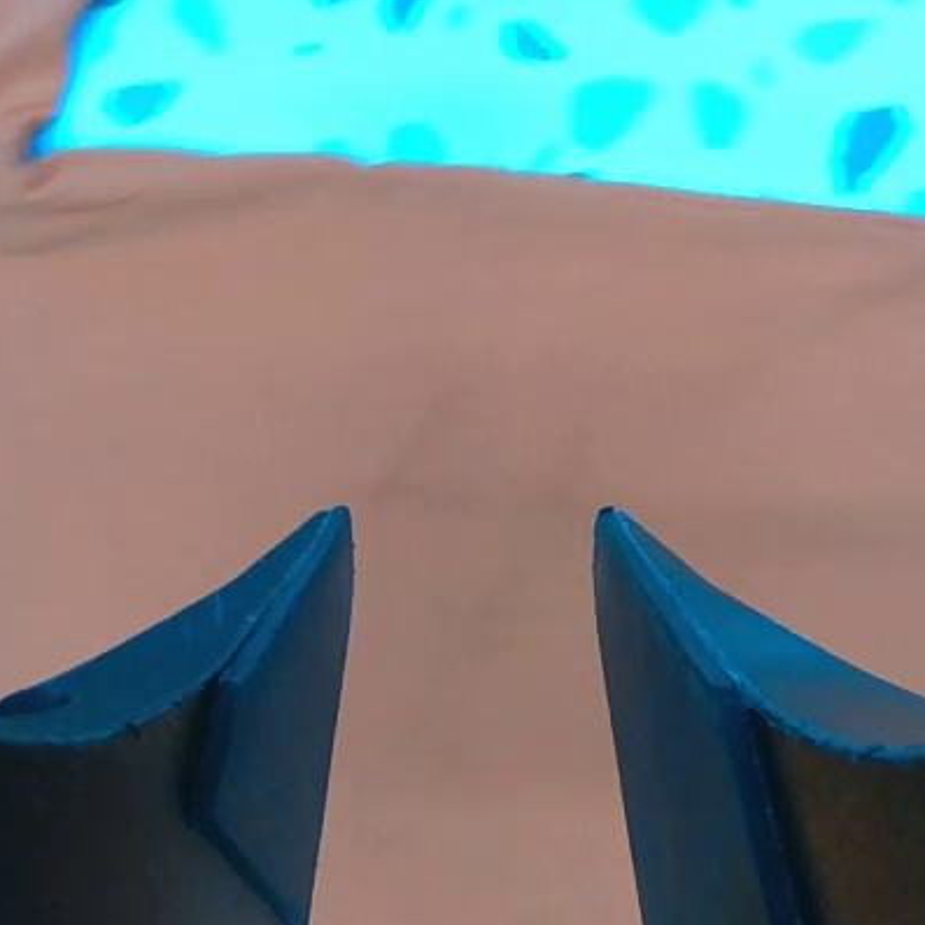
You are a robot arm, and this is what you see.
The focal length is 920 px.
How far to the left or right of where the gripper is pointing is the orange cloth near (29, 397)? 0.13 meters to the left
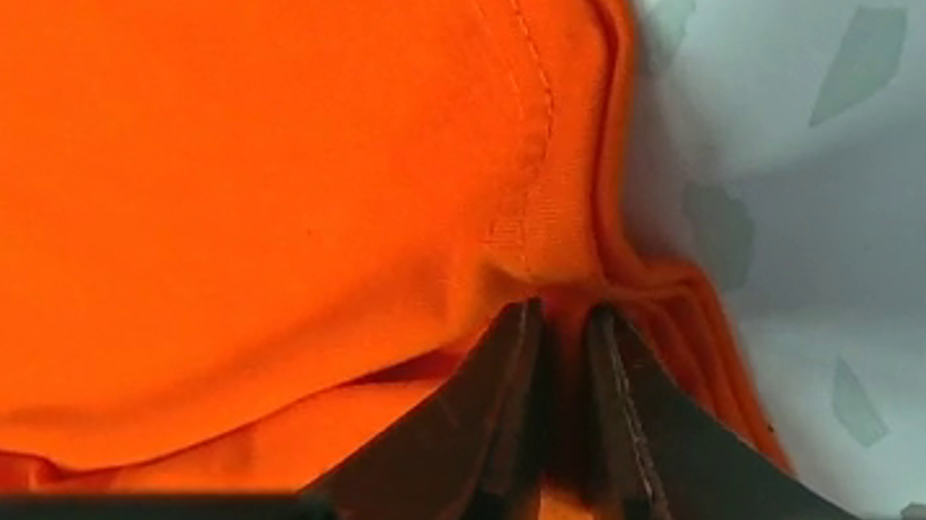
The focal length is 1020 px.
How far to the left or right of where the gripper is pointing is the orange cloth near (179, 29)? 0.06 meters to the left
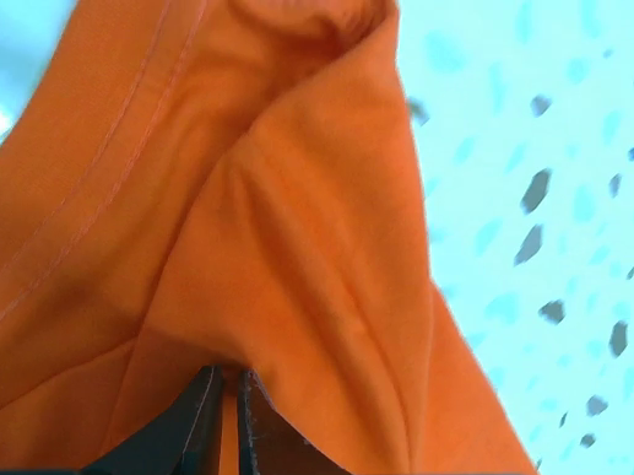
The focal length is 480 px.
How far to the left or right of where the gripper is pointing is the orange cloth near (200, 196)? 0.01 meters to the left
